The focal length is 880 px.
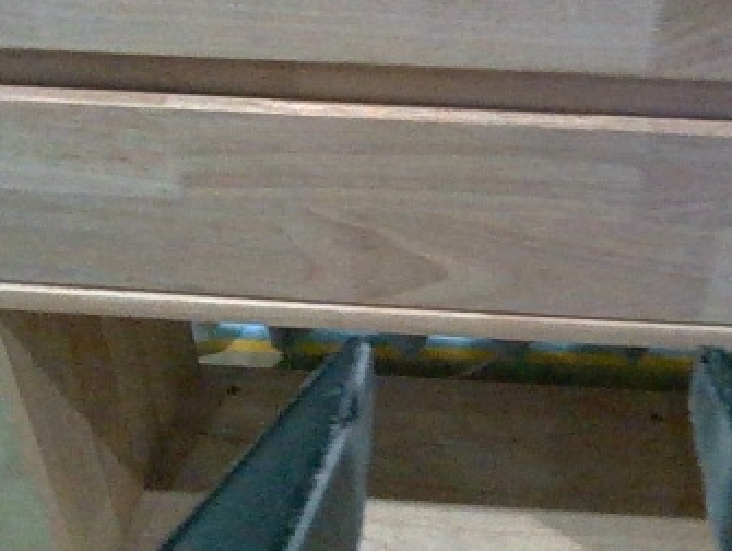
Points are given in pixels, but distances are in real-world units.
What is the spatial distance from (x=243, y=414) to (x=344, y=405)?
2.834 feet

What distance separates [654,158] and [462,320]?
0.150 meters

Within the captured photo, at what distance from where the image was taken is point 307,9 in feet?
1.351

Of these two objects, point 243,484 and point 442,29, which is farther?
point 442,29

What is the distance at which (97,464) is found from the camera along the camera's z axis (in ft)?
2.444

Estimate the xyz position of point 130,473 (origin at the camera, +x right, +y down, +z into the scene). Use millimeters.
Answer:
(-207, 173, 817)

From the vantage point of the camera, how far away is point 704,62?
0.400 metres

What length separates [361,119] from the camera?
1.459 ft

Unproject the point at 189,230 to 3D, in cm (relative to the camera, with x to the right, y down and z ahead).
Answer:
(-9.9, -2.6, 50.6)

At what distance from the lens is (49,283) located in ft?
1.793

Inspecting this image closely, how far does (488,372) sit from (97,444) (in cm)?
42.2

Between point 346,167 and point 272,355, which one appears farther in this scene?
point 272,355

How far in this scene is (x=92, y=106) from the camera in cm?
46.2

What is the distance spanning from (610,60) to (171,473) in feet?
2.056

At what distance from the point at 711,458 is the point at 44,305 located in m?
0.515

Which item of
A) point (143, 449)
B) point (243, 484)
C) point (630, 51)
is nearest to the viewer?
point (243, 484)

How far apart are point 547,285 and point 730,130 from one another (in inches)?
5.29

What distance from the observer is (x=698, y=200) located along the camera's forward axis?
448 mm

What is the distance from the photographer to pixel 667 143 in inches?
16.86

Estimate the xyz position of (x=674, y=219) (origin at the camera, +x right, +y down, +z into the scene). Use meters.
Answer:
(0.166, -0.030, 0.457)

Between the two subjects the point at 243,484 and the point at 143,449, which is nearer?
the point at 243,484

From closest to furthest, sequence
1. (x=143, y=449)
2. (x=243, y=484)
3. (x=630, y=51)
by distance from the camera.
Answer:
1. (x=243, y=484)
2. (x=630, y=51)
3. (x=143, y=449)

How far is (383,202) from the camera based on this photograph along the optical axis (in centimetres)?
47.5
